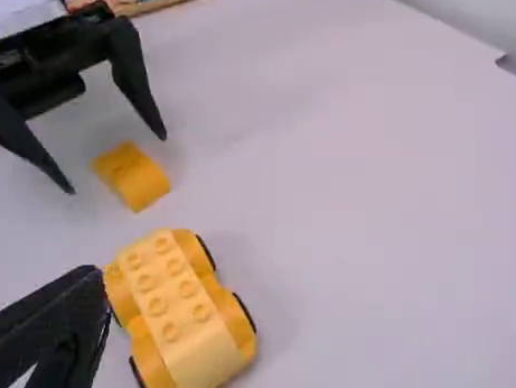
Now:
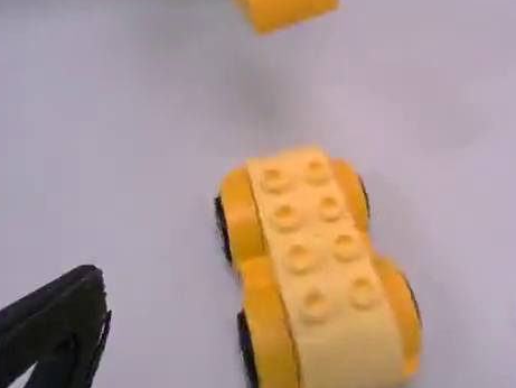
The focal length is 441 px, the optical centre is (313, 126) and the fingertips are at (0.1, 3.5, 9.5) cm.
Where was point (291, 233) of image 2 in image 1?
[150, 291]
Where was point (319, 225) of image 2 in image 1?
[168, 280]
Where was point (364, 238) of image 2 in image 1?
[202, 278]
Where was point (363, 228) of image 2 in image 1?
[204, 271]
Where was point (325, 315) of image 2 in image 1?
[176, 335]
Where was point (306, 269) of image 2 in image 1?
[161, 311]
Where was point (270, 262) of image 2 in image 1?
[142, 316]
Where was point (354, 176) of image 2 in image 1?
[193, 237]
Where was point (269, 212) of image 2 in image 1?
[134, 283]
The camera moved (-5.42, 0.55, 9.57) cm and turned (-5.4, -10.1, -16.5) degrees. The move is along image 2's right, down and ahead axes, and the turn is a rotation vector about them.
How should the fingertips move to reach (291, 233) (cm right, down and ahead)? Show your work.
Same point in image 1: (150, 291)
Lens distortion: small
With the camera's turn undone = (150, 291) rotated by (5.4, 10.1, 16.5) degrees = (205, 200)
Shift in x = 205 - 291 = -86 px
Pixels from centre = 205 - 313 = -108 px
Depth = (focal length · move right - pixels from centre · move ahead) / shift = (441 · (-5.42) - (-108) · 9.57) / (-86) = (-2390.22 - (-1033.56)) / (-86) = -1356.66 / (-86) = 15.8 cm
Right of the camera = (x - centre x) · depth / focal length = (291 - 313) · 15.8 / 441 = -0.8 cm
Down from the camera = (y - centre y) · depth / focal length = (233 - 126) · 15.8 / 441 = 3.8 cm
Offset = (right, down, depth) - fingertips = (-0.8, 3.8, 15.8) - (0.1, 3.5, 9.5) = (-0.9, 0.3, 6.3) cm
Between the fingers? no
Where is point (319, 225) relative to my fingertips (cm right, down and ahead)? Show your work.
Same point in image 1: (168, 280)
Lens distortion: small
With the camera's turn undone = (168, 280) rotated by (5.4, 10.1, 16.5) degrees = (223, 196)
Shift in x = 223 - 319 = -96 px
Pixels from centre = 223 - 313 = -90 px
Depth = (focal length · move right - pixels from centre · move ahead) / shift = (441 · (-5.42) - (-90) · 9.57) / (-96) = (-2390.22 - (-861.3)) / (-96) = -1528.92 / (-96) = 15.9 cm
Right of the camera = (x - centre x) · depth / focal length = (319 - 313) · 15.9 / 441 = 0.2 cm
Down from the camera = (y - centre y) · depth / focal length = (225 - 126) · 15.9 / 441 = 3.6 cm
Offset = (right, down, depth) - fingertips = (0.2, 3.6, 15.9) - (0.1, 3.5, 9.5) = (0.1, 0.1, 6.4) cm
Between the fingers? no
